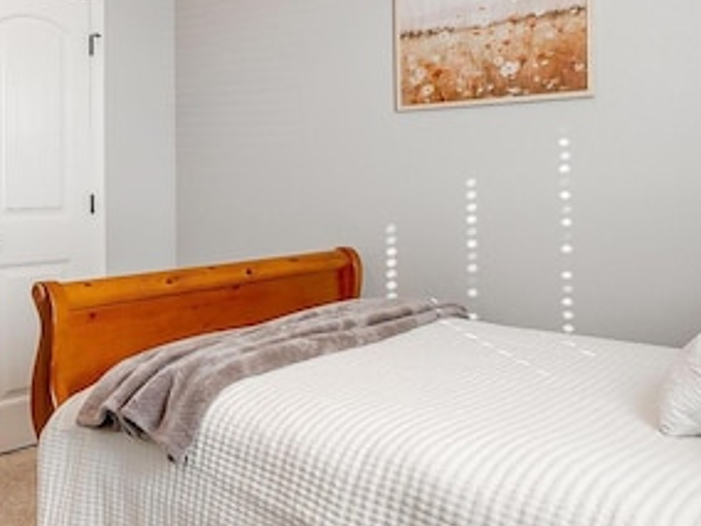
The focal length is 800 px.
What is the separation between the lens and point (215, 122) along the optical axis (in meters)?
3.72

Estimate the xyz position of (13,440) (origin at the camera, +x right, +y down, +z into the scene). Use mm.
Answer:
(-1444, 767, 3298)

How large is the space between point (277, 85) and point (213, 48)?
0.46 metres

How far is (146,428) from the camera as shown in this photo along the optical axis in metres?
1.75

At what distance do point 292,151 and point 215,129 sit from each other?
49cm

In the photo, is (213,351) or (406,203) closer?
(213,351)

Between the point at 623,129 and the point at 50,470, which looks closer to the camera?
the point at 50,470

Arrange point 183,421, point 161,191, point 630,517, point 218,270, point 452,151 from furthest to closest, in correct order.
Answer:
point 161,191, point 452,151, point 218,270, point 183,421, point 630,517

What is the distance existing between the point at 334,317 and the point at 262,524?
893 mm

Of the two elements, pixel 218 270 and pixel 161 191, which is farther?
pixel 161 191

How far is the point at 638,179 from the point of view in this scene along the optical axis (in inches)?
105

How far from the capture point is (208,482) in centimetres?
172

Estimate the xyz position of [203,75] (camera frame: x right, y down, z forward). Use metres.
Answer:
(-0.71, -0.91, 3.74)

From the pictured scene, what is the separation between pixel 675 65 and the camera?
257cm

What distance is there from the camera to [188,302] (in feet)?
7.80

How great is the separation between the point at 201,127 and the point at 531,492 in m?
2.77

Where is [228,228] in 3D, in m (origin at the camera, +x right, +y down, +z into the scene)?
(-0.58, -0.16, 3.73)

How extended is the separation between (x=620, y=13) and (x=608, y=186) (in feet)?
1.78

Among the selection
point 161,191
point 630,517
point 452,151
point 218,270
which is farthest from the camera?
point 161,191

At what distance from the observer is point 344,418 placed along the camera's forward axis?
65.9 inches

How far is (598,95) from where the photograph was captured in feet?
8.85

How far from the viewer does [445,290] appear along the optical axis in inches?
121

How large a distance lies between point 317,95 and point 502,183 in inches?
35.6
